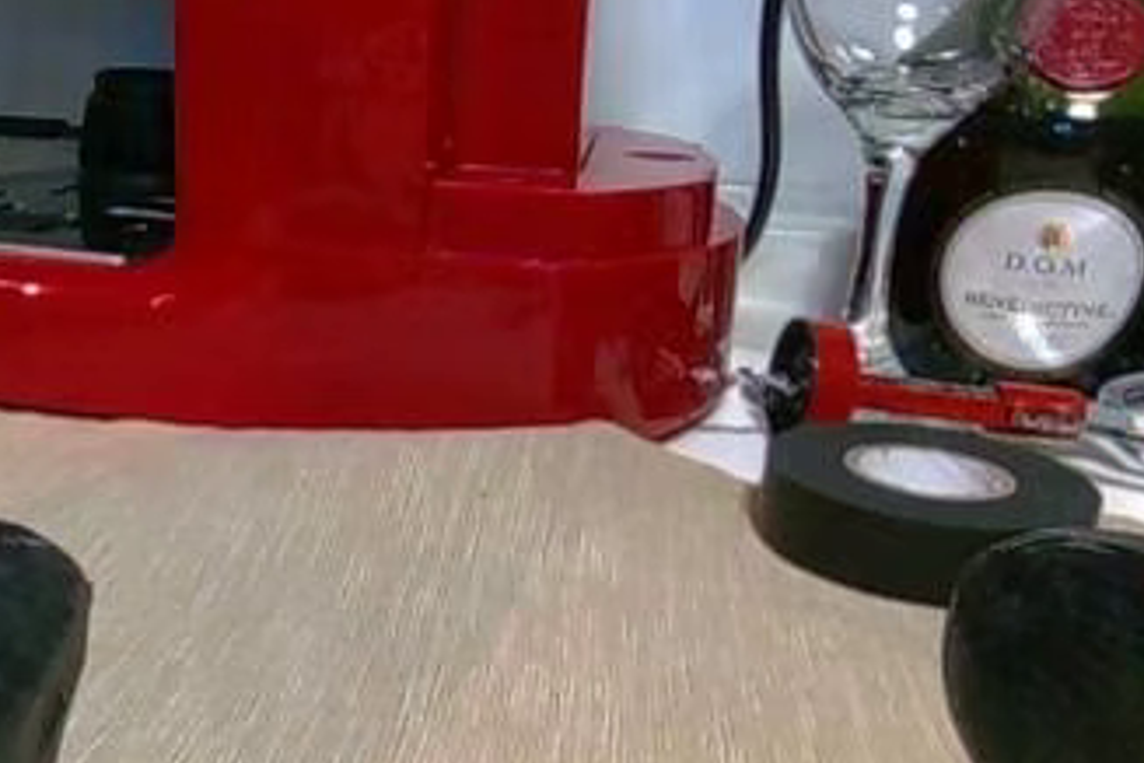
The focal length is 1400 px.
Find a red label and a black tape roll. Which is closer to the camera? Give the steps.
Red label: at (1103, 40), depth ≈ 38.5 cm
Black tape roll: at (844, 505), depth ≈ 28.0 cm
Comparison: 28.0 < 38.5
Closer to the camera: black tape roll
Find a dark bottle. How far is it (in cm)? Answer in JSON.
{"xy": [1054, 215], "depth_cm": 39.1}
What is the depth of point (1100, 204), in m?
0.39
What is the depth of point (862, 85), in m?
0.39
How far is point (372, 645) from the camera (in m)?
0.24
